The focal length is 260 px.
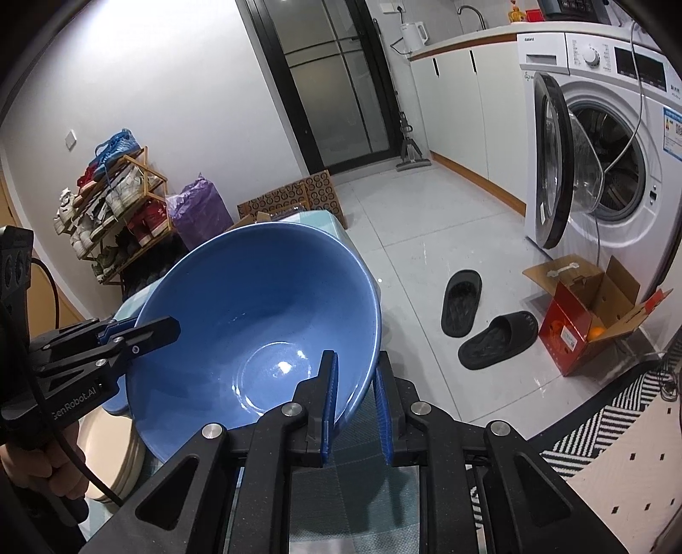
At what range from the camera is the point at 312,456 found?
6.3 cm

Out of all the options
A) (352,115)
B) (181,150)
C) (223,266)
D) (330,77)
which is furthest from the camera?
(352,115)

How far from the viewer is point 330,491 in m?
0.159

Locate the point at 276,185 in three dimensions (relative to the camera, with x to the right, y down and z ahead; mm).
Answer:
(-386, -538, 1179)

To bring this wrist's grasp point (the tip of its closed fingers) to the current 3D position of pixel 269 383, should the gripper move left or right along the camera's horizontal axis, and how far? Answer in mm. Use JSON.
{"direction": "left", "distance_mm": 64}

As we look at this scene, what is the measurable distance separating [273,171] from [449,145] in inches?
44.29

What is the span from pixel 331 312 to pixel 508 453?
0.137m

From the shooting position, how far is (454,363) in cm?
67.3

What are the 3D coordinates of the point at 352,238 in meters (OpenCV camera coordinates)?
(-0.010, -0.274, 1.260)

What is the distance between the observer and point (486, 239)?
3.269 feet

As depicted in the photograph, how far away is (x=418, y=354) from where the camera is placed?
72.7 centimetres

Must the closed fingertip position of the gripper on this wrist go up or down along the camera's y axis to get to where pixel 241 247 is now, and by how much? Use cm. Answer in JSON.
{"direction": "up", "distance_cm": 7.2}

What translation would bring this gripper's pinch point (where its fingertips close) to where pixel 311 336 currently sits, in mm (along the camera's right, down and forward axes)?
(-32, -6, 56)

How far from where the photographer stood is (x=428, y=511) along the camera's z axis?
42mm

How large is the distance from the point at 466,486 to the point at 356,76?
6.636ft

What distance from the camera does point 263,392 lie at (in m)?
0.174

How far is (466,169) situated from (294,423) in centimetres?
170.4

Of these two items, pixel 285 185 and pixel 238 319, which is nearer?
pixel 238 319

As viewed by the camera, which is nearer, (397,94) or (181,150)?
(181,150)

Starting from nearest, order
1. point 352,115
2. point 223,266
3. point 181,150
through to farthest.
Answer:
point 223,266
point 181,150
point 352,115

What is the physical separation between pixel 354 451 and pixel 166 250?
1.424 metres

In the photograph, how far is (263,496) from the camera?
43mm

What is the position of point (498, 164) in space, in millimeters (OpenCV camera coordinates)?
(713, -642, 1034)

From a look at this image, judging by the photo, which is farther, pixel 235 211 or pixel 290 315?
pixel 235 211

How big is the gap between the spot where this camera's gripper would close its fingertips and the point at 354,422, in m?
0.099

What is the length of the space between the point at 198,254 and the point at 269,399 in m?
0.120

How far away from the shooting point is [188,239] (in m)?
0.933
